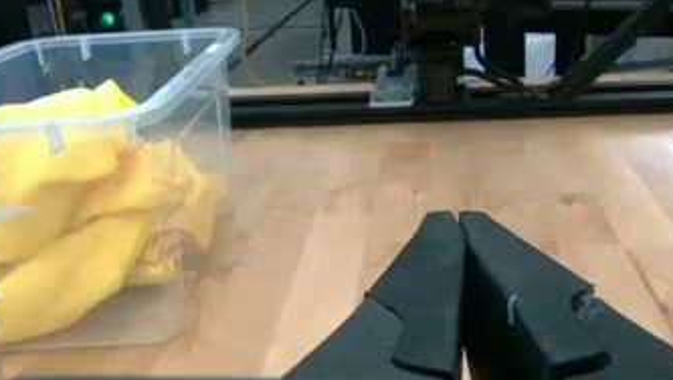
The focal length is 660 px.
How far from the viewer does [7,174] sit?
365 mm

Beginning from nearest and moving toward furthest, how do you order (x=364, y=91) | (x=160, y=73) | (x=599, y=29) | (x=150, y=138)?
(x=150, y=138) < (x=160, y=73) < (x=364, y=91) < (x=599, y=29)

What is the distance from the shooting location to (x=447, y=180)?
595mm

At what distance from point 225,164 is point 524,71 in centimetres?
81.4

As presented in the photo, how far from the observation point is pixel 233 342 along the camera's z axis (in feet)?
1.334

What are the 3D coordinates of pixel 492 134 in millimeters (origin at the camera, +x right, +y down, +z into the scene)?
(170, -61, 699)

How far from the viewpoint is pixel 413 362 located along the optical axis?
0.203ft

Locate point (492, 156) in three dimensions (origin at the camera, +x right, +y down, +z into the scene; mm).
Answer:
(155, -33, 637)

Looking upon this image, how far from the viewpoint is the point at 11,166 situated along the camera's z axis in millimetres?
362

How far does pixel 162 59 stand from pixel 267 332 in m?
0.277

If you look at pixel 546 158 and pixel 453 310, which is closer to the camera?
pixel 453 310

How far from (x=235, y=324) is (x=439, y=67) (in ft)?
1.385

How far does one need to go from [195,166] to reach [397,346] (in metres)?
0.420

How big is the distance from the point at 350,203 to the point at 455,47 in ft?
0.858

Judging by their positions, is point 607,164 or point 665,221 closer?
point 665,221

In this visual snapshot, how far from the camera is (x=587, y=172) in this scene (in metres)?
0.585

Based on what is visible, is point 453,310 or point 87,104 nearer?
point 453,310

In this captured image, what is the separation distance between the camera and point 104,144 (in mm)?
367

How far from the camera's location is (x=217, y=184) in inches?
20.65

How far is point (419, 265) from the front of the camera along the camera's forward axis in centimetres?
8.4

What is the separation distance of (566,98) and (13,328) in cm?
58.4

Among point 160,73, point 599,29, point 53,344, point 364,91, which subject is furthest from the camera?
point 599,29

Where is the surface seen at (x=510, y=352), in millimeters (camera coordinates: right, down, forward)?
(20, 18, 73)
